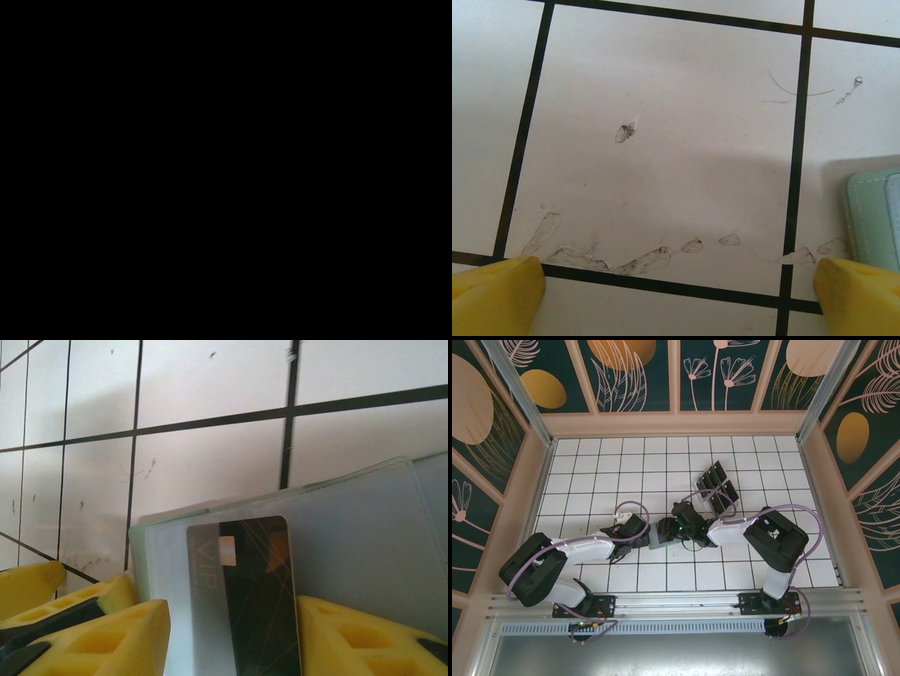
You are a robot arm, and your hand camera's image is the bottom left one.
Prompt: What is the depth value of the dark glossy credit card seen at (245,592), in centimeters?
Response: Approximately 10 centimeters.

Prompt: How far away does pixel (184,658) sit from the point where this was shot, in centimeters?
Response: Approximately 13 centimeters.

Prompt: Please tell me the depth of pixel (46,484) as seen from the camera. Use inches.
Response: Approximately 10 inches.

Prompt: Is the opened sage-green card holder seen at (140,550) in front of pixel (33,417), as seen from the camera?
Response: Yep.

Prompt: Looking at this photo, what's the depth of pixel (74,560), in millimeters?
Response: Approximately 211 millimeters.

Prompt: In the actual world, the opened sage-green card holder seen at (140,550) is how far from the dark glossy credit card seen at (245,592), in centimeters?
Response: Approximately 8 centimeters.

